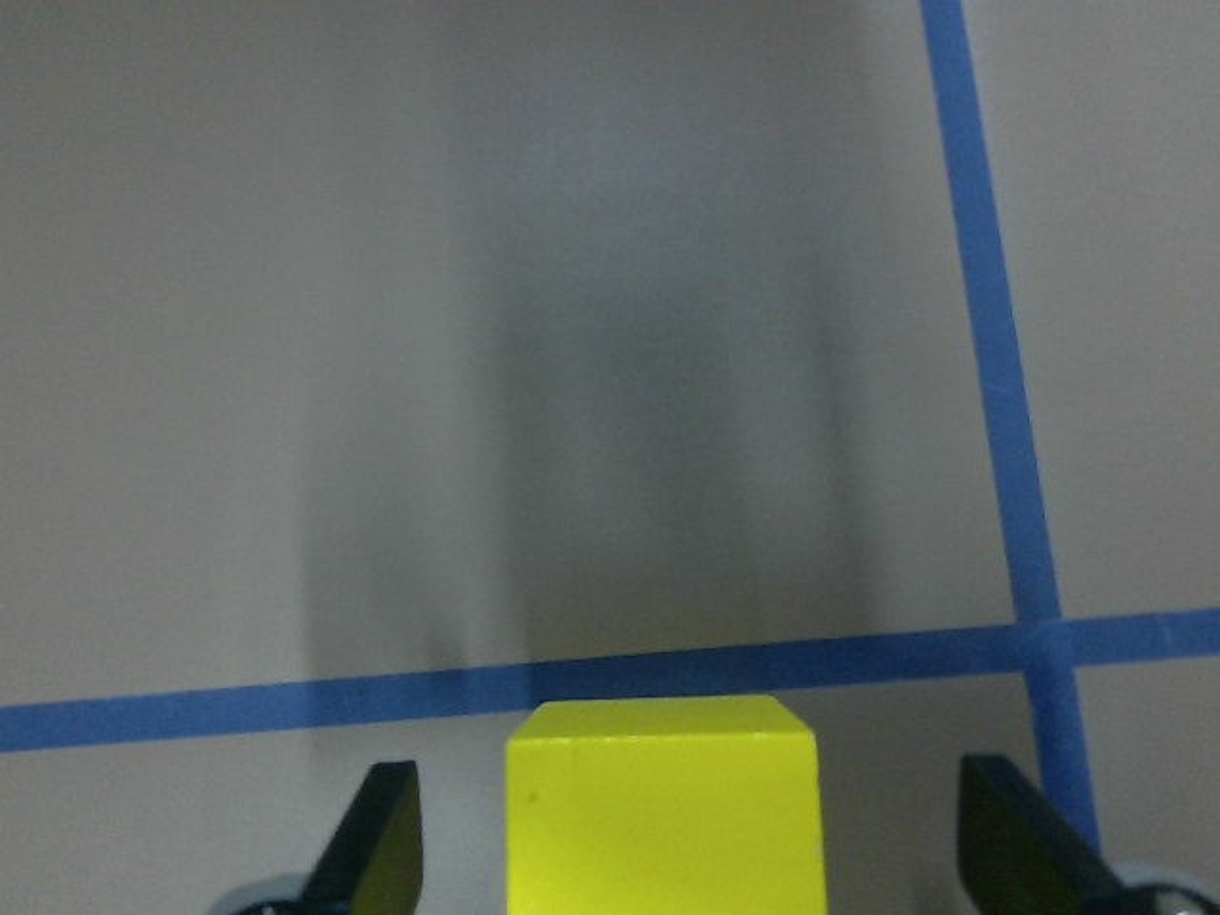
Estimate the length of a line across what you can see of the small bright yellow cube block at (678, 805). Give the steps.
Real size ≈ 4.9 cm
Edges: (508, 805), (818, 805)
Size in the image = 818 − 508 = 310 px
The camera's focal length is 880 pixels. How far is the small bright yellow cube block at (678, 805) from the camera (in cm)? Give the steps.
Distance = focal length × real size / size in the image = 880 × 4.9 / 310 = 13.9 cm
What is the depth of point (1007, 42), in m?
0.21
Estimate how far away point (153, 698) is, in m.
0.20
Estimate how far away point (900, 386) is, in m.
0.20
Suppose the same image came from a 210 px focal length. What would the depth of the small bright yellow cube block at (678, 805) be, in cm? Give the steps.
Distance = focal length × real size / size in the image = 210 × 4.9 / 310 = 3.3 cm
